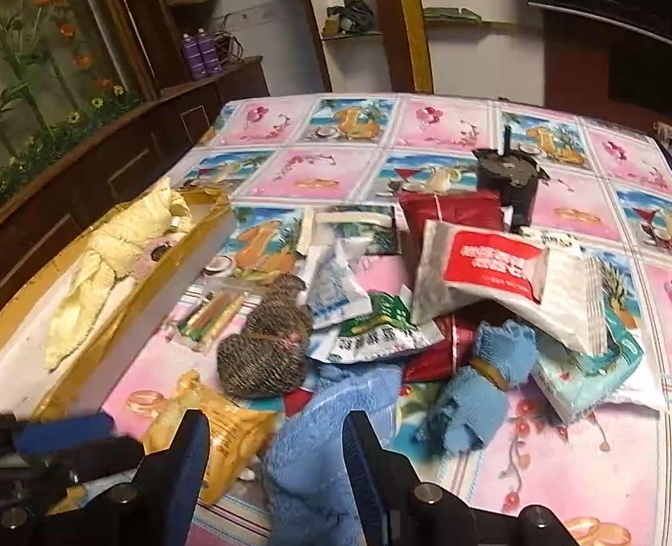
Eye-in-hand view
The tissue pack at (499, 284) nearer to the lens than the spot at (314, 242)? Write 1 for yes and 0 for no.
1
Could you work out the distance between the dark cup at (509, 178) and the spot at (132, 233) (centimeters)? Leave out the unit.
34.7
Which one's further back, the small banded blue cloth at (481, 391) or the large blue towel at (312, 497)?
small banded blue cloth
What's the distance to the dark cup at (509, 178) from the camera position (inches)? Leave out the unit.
11.4
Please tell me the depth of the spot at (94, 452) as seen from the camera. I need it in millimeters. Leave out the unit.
122
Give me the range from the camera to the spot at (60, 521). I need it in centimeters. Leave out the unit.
5.5
